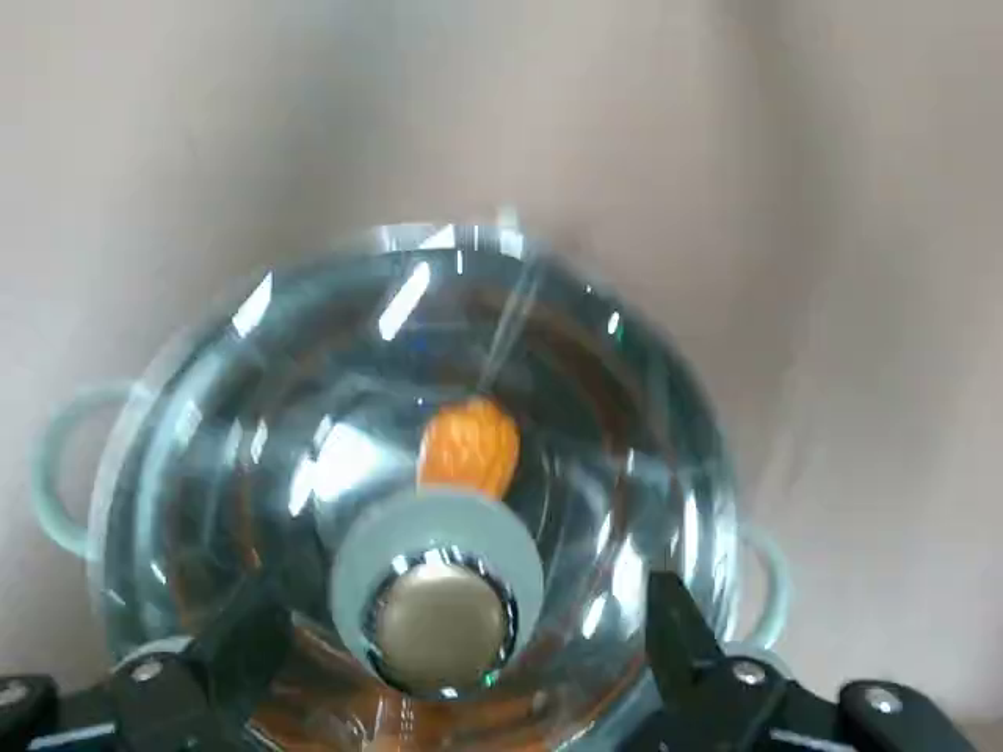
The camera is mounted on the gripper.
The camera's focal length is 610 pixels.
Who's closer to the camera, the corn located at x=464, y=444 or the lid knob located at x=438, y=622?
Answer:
lid knob
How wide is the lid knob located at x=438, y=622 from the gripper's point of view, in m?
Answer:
0.043
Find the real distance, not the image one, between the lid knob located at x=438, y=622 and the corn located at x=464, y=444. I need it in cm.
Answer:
11.2
